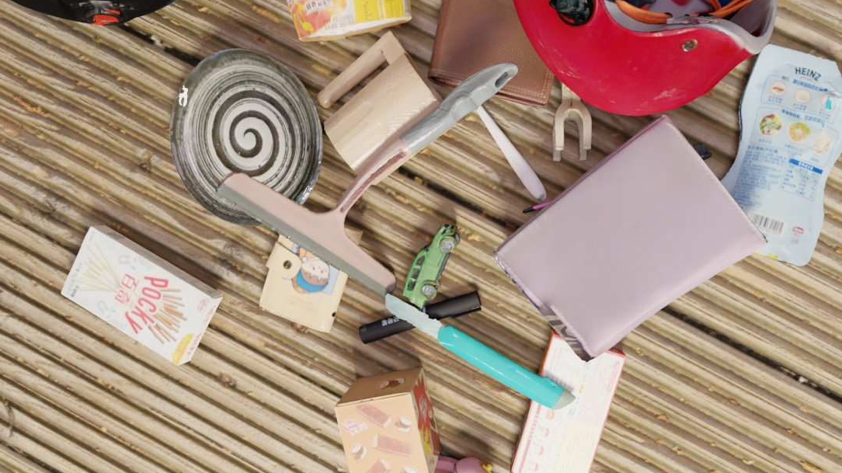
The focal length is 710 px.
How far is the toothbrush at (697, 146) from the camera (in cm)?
70.3
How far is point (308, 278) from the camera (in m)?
0.738
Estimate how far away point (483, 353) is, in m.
0.714
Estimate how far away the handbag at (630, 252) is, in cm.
65.8
